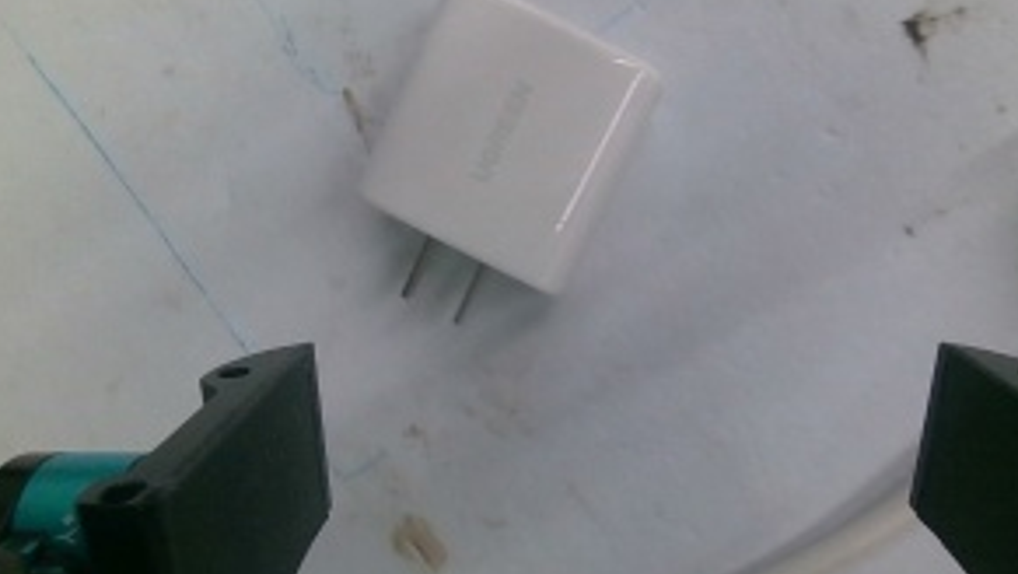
How wide is the small white plug adapter from the gripper's point of view, in metres? Number only. Answer: 0.05
How far does the small white plug adapter lie from the point of view of this shot, in metres? Number only. Answer: 0.15
